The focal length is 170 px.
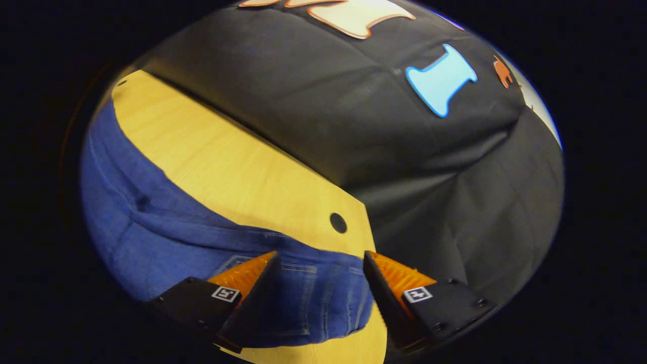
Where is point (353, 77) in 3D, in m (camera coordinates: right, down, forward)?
(0.056, -0.237, 0.243)

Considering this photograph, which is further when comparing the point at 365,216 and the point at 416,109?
the point at 365,216

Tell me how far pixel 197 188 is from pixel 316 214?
232 mm

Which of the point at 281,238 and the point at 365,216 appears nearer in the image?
the point at 281,238

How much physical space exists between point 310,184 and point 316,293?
10.86 inches

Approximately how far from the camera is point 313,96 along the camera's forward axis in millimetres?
274

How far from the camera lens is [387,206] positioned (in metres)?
0.62

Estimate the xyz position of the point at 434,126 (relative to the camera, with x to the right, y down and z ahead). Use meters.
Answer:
(0.295, -0.180, 0.329)

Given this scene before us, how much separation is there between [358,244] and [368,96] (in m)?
0.38

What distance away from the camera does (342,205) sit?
448 mm

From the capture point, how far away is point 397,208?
0.63 m

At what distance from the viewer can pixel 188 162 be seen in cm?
17.6

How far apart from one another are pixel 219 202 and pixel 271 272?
5.37 inches

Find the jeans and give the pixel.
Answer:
(152,237)

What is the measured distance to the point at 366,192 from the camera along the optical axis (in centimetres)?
56.2

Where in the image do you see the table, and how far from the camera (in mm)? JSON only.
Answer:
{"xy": [227, 172], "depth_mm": 228}

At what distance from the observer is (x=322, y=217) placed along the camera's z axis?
0.34m

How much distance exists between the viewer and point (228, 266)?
131 millimetres

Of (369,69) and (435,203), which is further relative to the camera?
(435,203)
